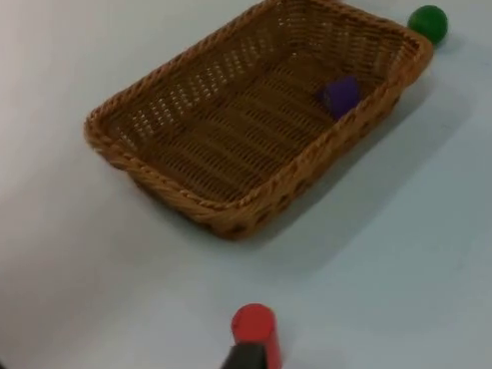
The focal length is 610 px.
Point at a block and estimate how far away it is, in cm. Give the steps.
Position in the image: (340, 95)
Endpoints: (326, 107), (357, 83)
Size in pixels = √((357 - 326)² + (107 - 83)²) = 39 px
True size ≈ 3.7 cm
Depth = focal length · true size / size in pixels = 610 · 3.7 / 39 = 57.9 cm
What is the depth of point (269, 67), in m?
0.66
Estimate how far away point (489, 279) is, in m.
0.47
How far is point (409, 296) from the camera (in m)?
0.46
